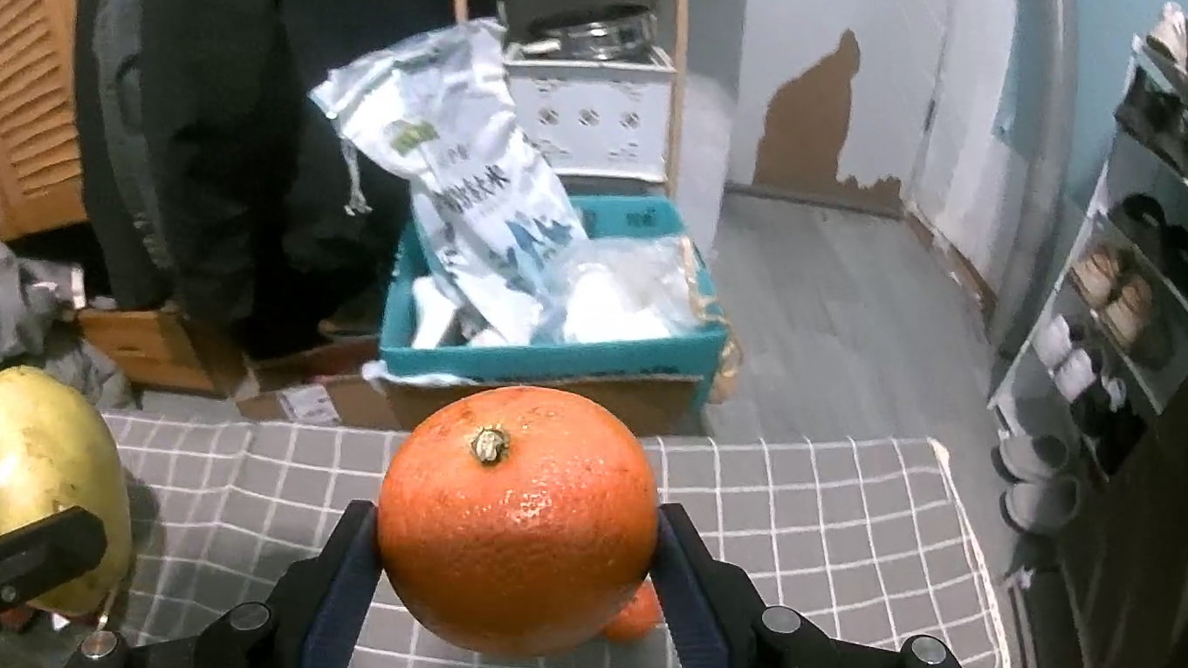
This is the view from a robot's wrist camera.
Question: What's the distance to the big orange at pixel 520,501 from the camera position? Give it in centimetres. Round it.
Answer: 9

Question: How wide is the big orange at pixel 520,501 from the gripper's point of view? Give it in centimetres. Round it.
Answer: 5

